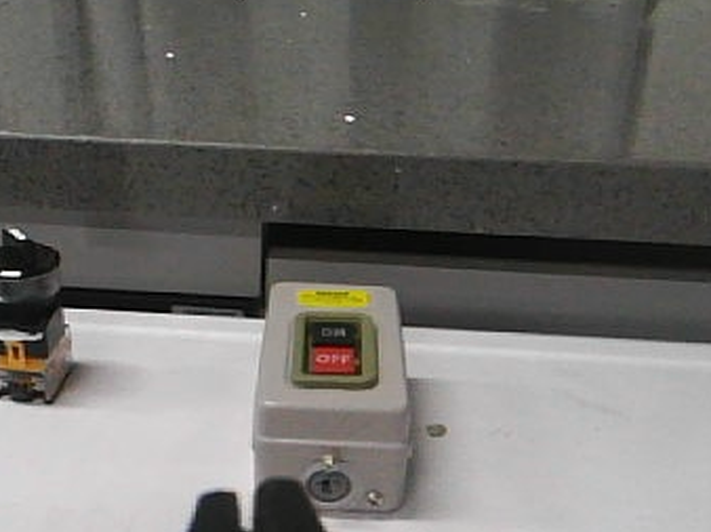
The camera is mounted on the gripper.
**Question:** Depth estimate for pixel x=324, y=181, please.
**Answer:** 19.5 inches

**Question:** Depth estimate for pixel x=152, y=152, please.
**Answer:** 19.2 inches

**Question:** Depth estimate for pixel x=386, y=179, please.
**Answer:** 19.4 inches

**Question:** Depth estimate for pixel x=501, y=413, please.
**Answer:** 18.5 inches

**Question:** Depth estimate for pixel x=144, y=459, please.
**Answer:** 16.6 inches

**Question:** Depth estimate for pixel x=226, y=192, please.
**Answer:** 19.6 inches

